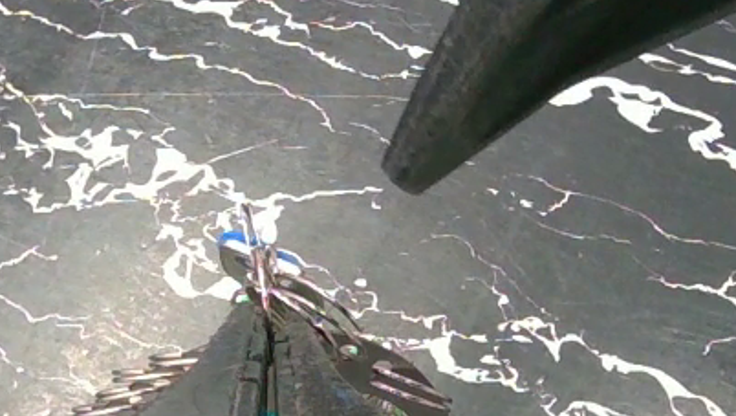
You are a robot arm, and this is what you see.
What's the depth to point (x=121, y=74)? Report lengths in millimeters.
357 millimeters.
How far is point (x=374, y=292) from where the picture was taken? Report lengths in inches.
Roughly 11.5 inches.
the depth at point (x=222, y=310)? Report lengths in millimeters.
Roughly 286 millimeters.
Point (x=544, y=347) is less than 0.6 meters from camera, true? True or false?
True
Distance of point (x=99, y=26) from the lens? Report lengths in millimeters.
376 millimeters from the camera.
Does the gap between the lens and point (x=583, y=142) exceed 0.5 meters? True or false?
False
